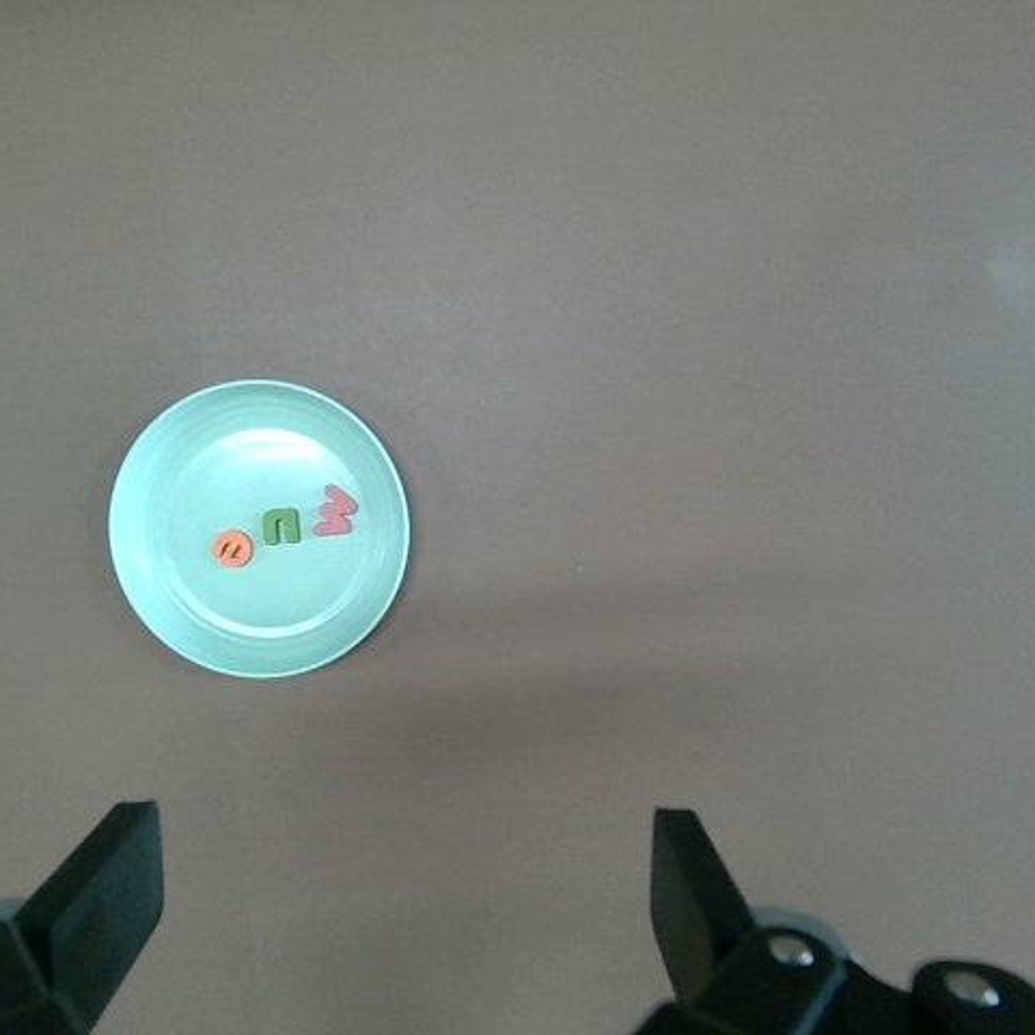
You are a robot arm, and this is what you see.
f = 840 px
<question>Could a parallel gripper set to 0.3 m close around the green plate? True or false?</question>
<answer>true</answer>
